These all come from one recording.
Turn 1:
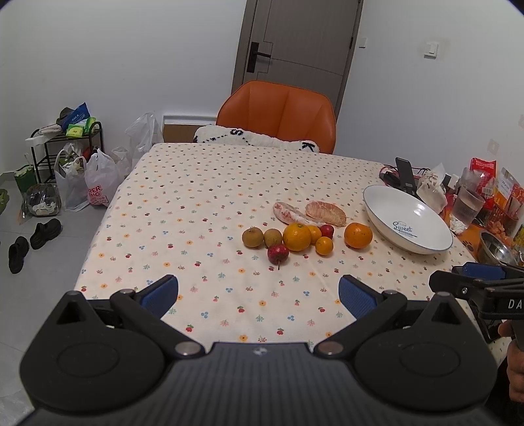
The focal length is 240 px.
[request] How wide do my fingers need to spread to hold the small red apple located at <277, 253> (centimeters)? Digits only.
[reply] 2.6
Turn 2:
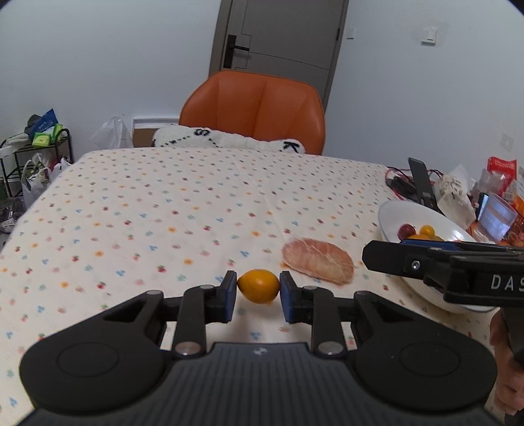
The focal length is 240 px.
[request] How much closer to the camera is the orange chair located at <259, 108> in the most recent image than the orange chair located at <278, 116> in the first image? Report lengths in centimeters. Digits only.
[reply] 17.2
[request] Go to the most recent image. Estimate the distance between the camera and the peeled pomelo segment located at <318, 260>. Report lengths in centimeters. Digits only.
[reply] 21.8
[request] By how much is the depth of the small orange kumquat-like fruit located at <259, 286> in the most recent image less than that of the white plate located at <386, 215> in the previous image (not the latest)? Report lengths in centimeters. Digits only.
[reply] 29.7
